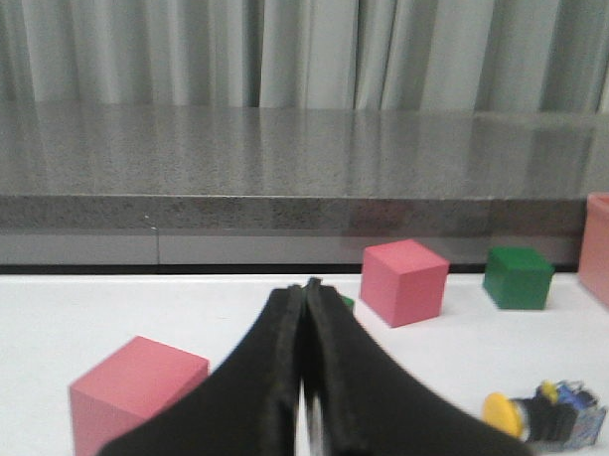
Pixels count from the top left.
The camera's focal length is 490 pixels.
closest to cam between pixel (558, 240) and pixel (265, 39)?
pixel (558, 240)
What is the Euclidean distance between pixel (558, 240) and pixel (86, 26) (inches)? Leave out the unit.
38.3
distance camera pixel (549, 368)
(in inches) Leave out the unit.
17.0
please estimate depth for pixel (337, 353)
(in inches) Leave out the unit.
3.4
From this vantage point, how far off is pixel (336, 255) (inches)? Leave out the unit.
22.2
